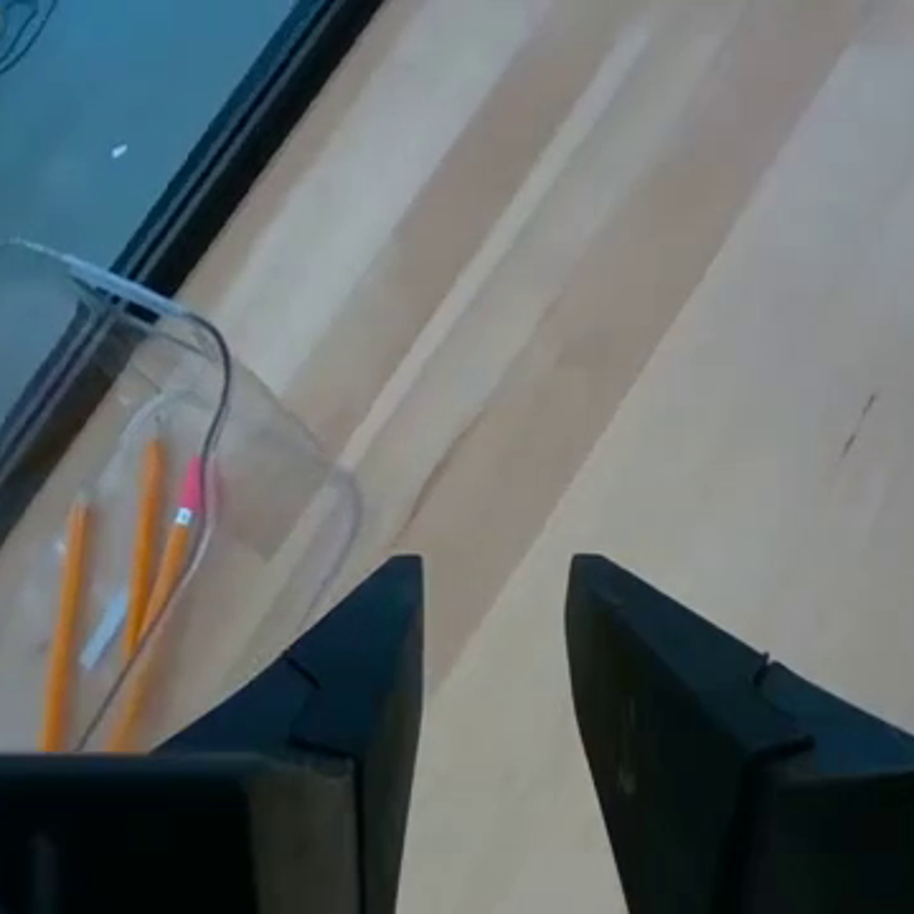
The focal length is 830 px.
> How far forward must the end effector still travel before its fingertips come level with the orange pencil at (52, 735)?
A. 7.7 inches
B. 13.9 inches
A
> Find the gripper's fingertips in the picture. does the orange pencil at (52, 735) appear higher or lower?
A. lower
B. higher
A
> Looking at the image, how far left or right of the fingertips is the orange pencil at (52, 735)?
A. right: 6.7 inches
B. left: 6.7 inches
B
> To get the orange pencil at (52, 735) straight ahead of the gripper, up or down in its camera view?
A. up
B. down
B
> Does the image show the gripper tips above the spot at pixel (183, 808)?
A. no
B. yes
B
